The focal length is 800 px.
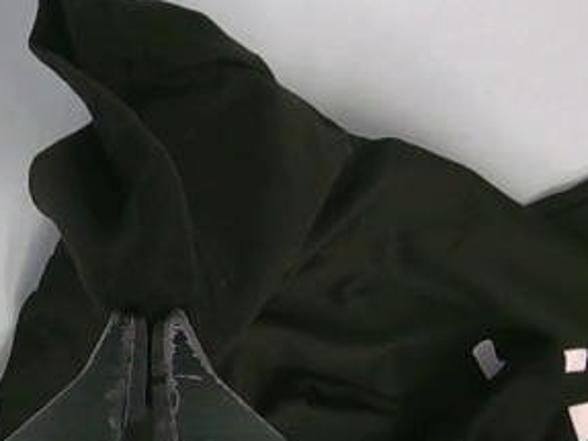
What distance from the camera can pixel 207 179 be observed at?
0.229m

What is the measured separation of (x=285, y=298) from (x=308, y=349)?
2.3cm

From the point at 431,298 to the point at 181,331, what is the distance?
0.217 metres

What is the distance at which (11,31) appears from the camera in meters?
0.279

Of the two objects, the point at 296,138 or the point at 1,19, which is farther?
the point at 1,19

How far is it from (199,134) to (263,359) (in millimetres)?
112

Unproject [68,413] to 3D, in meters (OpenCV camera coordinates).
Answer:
(-0.027, 0.023, 0.092)

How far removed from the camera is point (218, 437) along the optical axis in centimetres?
8.7

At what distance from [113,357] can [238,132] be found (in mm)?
134

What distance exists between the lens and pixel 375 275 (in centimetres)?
32.5

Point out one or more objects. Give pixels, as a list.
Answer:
- shirt [318, 245]

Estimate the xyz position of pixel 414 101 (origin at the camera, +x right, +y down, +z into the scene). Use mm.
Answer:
(46, -46, 326)

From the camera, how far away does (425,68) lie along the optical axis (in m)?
0.326

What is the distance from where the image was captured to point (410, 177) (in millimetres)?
323

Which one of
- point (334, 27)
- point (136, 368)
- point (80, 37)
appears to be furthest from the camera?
point (334, 27)

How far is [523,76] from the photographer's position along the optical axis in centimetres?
33.8

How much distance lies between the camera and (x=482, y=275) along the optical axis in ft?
1.111

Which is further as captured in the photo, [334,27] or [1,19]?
[334,27]
